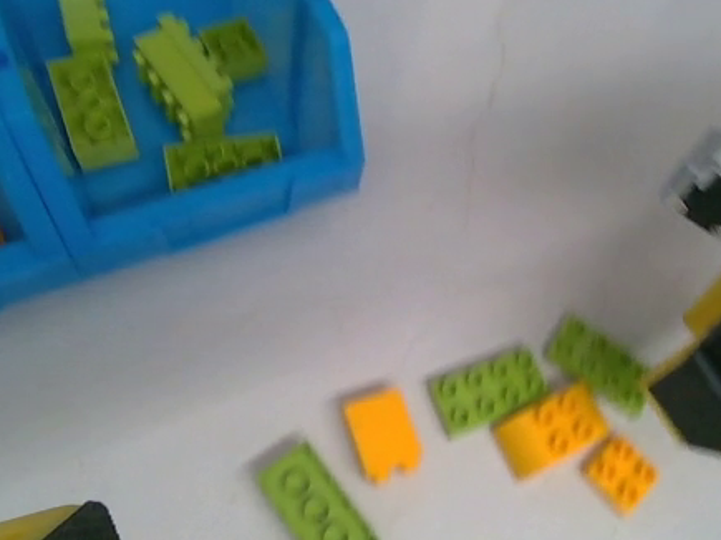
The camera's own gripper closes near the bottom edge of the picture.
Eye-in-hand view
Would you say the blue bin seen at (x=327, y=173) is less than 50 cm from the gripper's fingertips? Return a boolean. true
